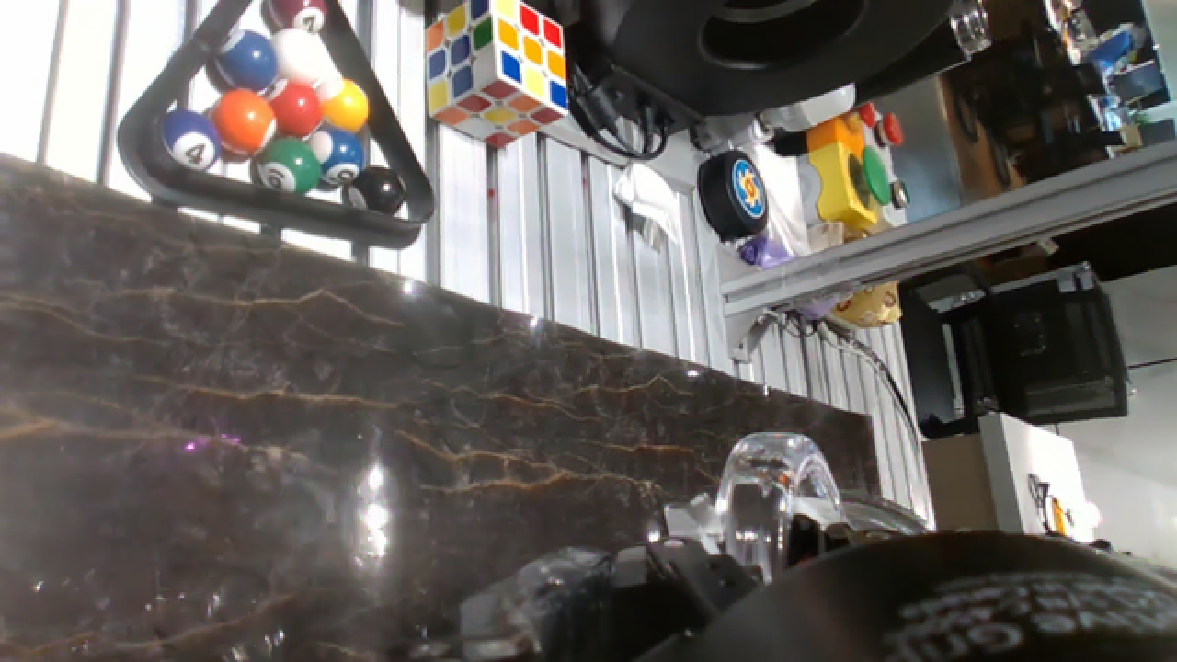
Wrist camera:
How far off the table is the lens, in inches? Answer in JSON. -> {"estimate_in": 12.1}
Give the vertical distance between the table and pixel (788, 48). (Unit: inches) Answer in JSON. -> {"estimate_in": 4.8}
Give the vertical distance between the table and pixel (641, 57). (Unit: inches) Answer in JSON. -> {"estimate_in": 2.2}
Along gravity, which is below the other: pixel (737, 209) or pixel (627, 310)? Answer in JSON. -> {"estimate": "pixel (627, 310)"}
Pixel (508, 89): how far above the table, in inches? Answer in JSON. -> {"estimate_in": 1.8}
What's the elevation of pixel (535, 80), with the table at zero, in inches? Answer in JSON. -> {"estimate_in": 2.0}
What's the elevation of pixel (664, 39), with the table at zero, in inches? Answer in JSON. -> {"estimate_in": 3.0}
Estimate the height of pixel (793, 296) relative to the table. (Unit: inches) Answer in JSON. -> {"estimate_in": 2.2}
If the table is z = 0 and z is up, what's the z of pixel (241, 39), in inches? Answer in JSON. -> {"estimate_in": 0.7}
